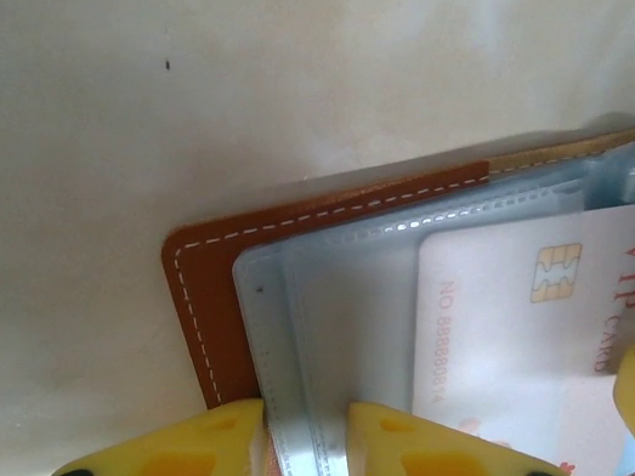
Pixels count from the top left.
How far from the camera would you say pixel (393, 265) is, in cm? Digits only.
8.2
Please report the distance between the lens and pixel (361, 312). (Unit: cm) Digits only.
8.4
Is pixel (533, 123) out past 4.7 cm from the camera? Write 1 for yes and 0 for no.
1
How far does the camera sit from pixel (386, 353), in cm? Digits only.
8.9
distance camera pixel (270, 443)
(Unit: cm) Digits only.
9.2
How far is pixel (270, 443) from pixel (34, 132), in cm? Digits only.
6.8
